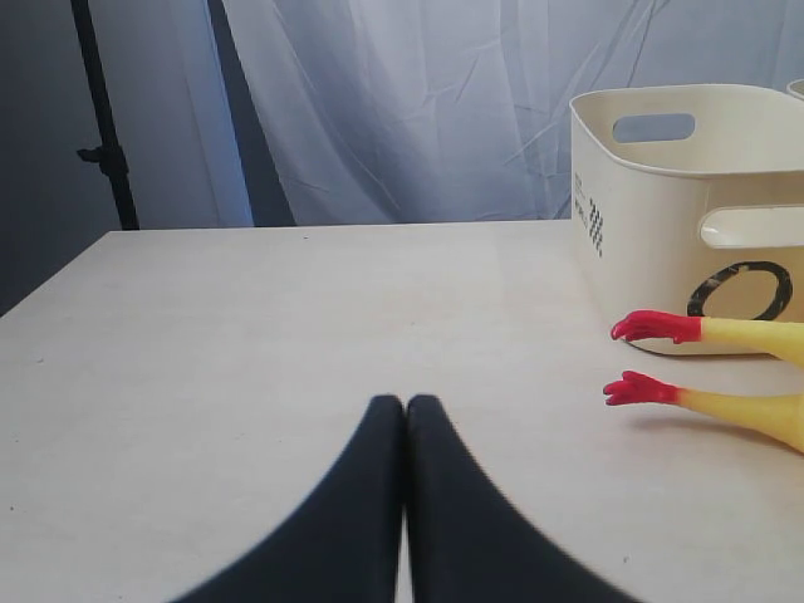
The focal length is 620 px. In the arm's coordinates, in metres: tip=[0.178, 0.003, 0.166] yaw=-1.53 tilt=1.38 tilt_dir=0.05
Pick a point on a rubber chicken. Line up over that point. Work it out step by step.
Rubber chicken: pixel (774, 415)
Going straight down, the gripper lands: below the image
Offset right in the image ≈ 0.201 m
Offset up in the image ≈ 0.173 m
Image right, in the arm's axes = (cos(yaw), sin(yaw)) = (cos(-1.53), sin(-1.53)) = (0.041, -0.999)
Image up, in the arm's axes = (-sin(yaw), cos(yaw)) = (0.999, 0.041)
Move = offset right × image right + offset up × image up = 0.201 × (0.041, -0.999) + 0.173 × (0.999, 0.041) = (0.181, -0.194) m
Goal = tip + move = (0.178, 0.003) + (0.181, -0.194) = (0.359, -0.191) m
Distance to move = √(0.181² + (-0.194)²) = 0.265 m
Lined up before the move (within 0.02 m)? 0.265 ≥ 0.02, so no
